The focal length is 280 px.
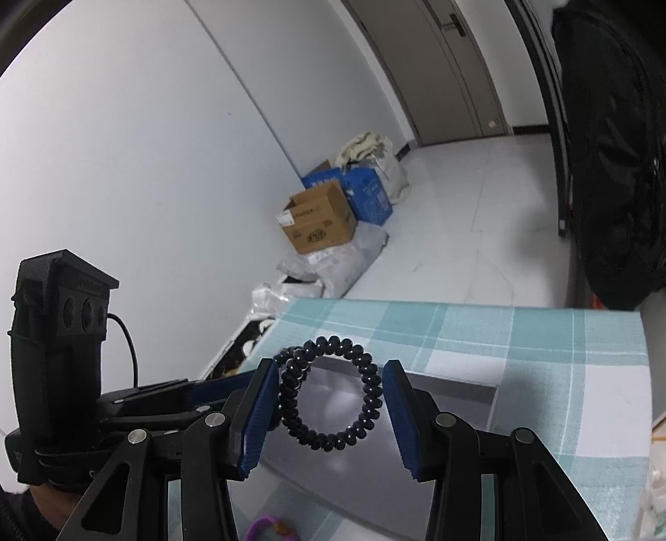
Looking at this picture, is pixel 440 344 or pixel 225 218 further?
pixel 225 218

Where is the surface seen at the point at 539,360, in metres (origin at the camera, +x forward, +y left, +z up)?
(0.167, -0.166, -0.068)

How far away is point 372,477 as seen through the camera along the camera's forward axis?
0.518 feet

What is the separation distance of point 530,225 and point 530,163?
69.6 cm

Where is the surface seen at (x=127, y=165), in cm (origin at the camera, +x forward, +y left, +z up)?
(71.4, 71.0, 38.7)

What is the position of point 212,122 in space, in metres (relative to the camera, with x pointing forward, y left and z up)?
(0.948, 0.493, 0.628)

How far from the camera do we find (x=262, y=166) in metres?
1.147

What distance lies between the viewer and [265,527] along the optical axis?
14.7 cm

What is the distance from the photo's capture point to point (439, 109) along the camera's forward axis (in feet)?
6.178

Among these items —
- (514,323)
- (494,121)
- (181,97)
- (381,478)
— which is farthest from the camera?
(494,121)

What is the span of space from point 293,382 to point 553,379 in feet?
0.628

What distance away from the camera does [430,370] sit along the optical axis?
217 mm

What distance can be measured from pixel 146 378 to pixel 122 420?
3.105ft

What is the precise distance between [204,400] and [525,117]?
243.4 cm

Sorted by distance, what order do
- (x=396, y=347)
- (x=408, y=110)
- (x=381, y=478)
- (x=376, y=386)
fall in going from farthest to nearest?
1. (x=408, y=110)
2. (x=396, y=347)
3. (x=381, y=478)
4. (x=376, y=386)

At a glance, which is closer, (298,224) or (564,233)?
(564,233)

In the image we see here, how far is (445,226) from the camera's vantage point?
1.129 metres

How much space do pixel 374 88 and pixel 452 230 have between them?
154.6 centimetres

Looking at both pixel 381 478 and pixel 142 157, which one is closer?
pixel 381 478

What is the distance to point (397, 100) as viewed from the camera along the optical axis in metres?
1.981

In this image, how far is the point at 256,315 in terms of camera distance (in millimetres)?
1098

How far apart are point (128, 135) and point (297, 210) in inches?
29.47

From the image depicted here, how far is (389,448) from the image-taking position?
172 mm
